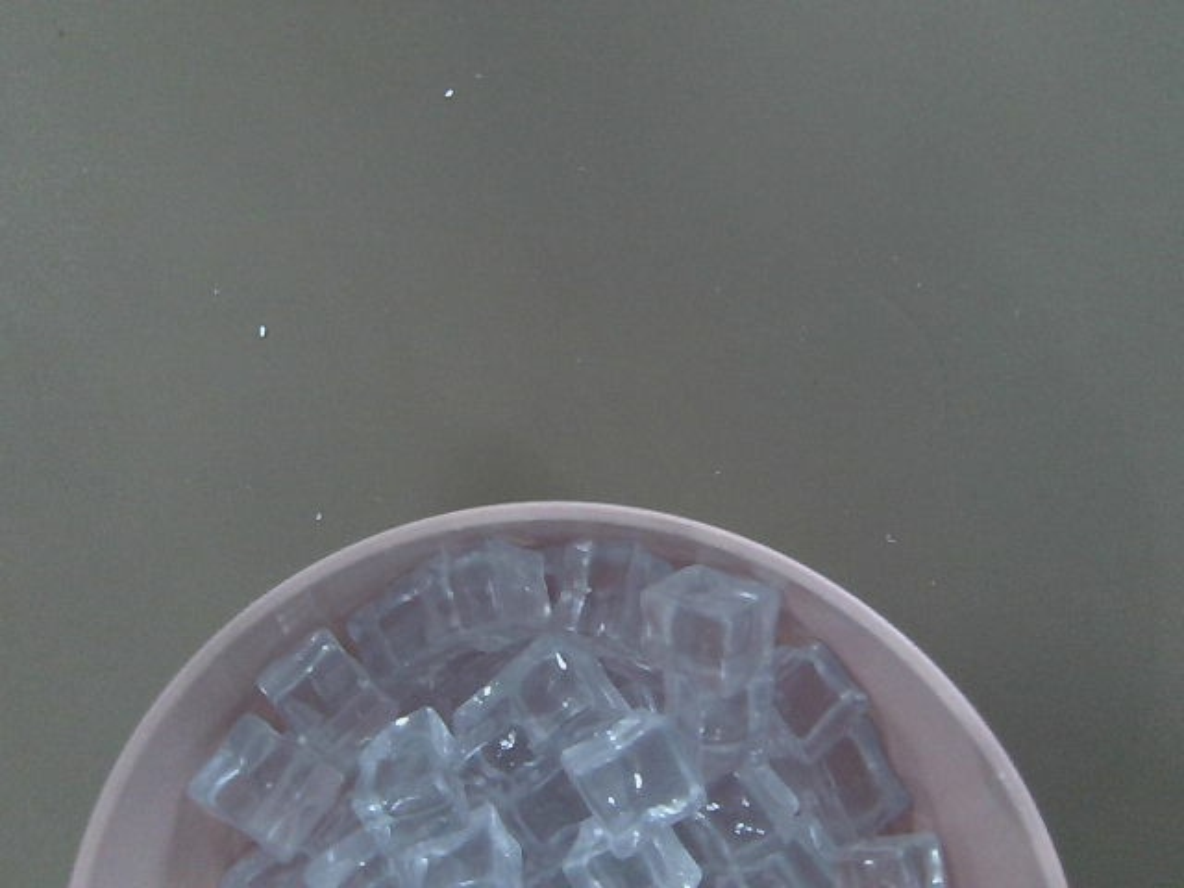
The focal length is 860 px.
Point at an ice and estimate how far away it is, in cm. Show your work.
Pixel: (265, 785)
Endpoints: (219, 750), (316, 823)
Size in the image = sqrt((316 - 219)**2 + (823 - 750)**2) = 121 px
Actual size ~ 2.9 cm
Distance = focal length * actual size / size in the image = 860 * 2.9 / 121 = 20.6 cm
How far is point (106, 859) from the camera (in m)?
0.175
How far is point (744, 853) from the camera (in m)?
0.208
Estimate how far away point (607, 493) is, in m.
0.264
